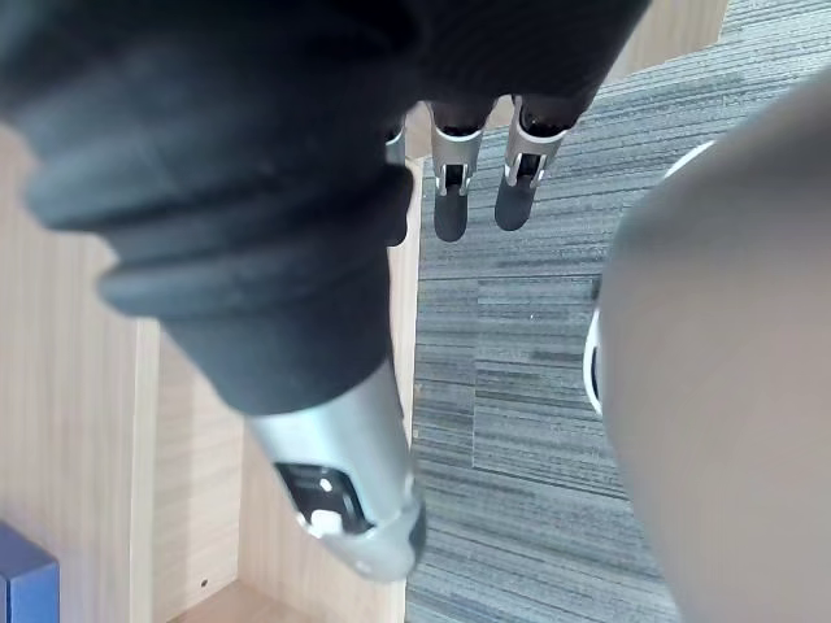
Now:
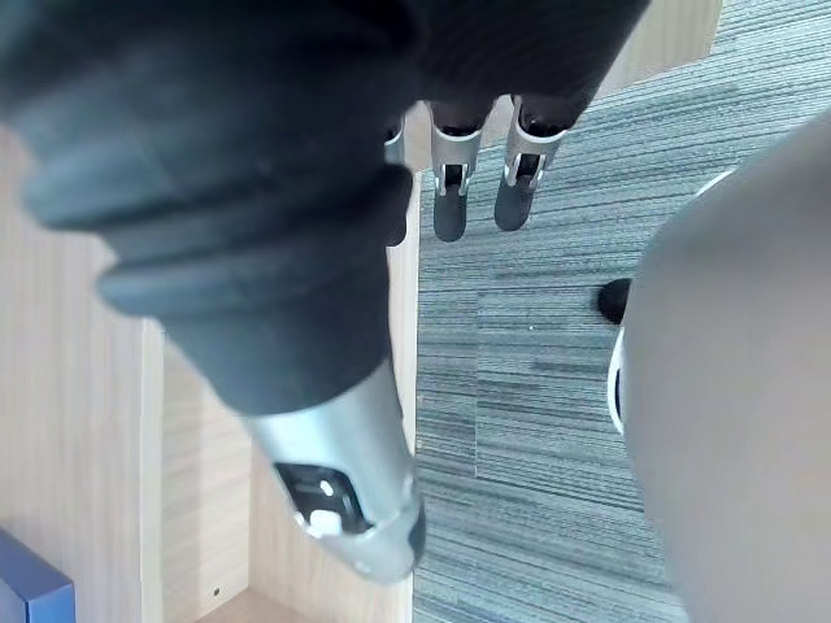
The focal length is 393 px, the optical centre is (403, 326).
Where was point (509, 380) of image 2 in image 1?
[509, 370]
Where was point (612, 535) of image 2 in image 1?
[610, 527]
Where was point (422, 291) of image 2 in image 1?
[422, 279]
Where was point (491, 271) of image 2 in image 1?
[492, 260]
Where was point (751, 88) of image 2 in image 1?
[756, 79]
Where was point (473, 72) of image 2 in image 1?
on the gripper
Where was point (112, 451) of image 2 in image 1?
[102, 421]
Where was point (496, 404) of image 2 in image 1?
[495, 393]
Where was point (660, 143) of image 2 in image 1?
[665, 132]
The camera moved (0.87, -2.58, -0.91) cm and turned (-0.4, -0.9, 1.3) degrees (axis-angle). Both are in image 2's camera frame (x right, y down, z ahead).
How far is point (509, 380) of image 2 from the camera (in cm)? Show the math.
Same point in image 1: (509, 370)
Lens distortion: small
With the camera's turn undone = (509, 370) rotated by (0.4, 0.9, -1.3) degrees = (517, 365)
Parallax in y = 365 − 380 = -15 px
Pixels from centre = 365 − 326 = 39 px
Depth = (focal length × move down − pixels from centre × move ahead) / parallax = (393 × (-2.58) − 39 × (-0.91)) / (-15) = (-1013.94 − (-35.49)) / (-15) = -978.45 / (-15) = 65.2 cm
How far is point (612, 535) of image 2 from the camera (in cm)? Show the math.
Same point in image 1: (610, 527)
Lens distortion: small
With the camera's turn undone = (610, 527) rotated by (0.4, 0.9, -1.3) degrees = (622, 520)
Parallax in y = 520 − 535 = -15 px
Pixels from centre = 520 − 326 = 194 px
Depth = (focal length × move down − pixels from centre × move ahead) / parallax = (393 × (-2.58) − 194 × (-0.91)) / (-15) = (-1013.94 − (-176.54)) / (-15) = -837.4 / (-15) = 55.8 cm
